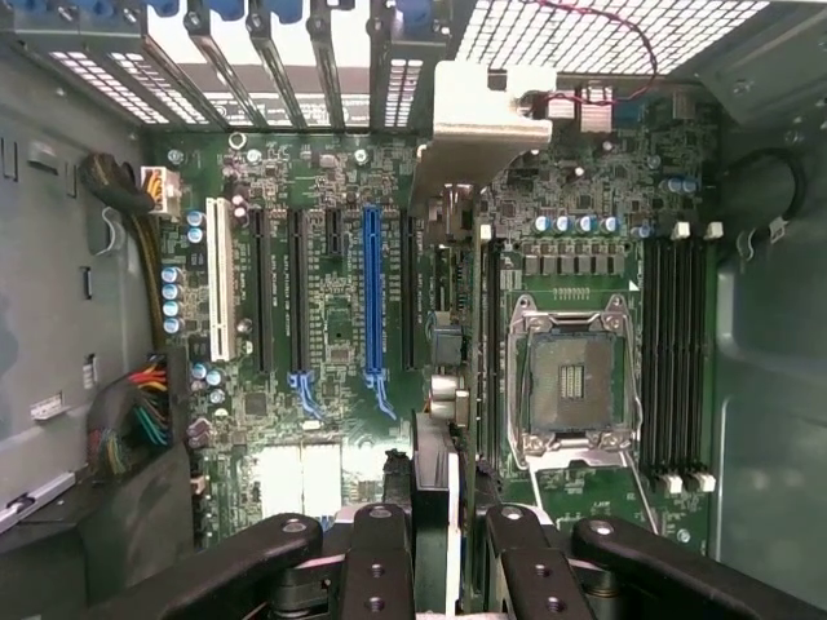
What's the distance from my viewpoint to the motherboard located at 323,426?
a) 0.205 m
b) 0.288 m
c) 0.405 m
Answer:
b
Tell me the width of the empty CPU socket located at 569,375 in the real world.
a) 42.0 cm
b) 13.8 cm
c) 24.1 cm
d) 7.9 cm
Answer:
d
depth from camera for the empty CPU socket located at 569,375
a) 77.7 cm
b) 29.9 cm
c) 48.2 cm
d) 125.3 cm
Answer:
b
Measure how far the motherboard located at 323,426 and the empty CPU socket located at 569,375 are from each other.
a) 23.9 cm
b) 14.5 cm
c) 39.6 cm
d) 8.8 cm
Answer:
b
